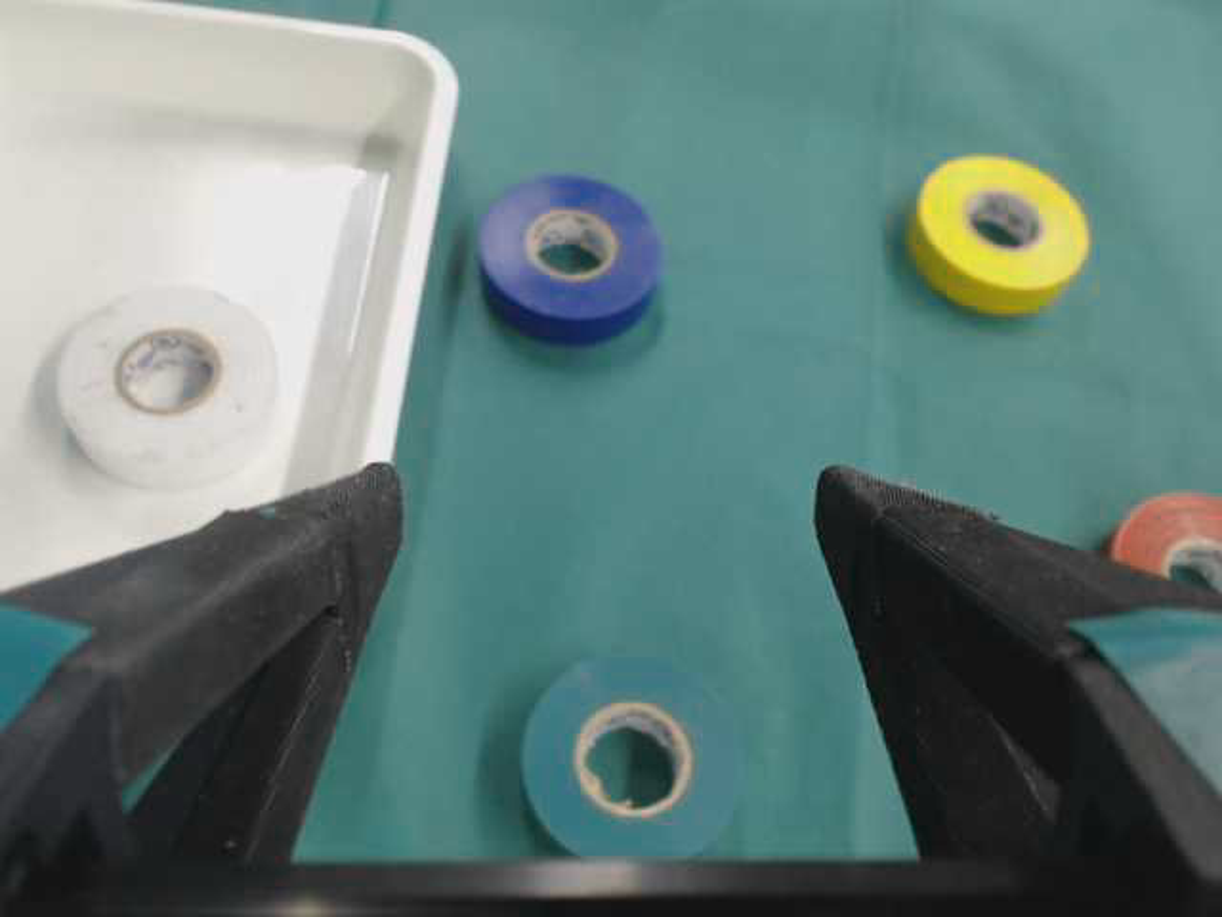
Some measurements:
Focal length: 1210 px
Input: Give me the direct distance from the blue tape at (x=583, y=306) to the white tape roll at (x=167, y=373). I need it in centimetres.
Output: around 15.9 centimetres
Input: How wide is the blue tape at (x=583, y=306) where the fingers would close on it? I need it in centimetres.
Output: around 7.2 centimetres
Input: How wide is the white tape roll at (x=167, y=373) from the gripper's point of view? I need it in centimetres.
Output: around 7.5 centimetres
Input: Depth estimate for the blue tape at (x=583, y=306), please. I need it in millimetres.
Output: around 475 millimetres
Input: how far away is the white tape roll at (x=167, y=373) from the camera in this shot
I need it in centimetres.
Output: around 45.0 centimetres
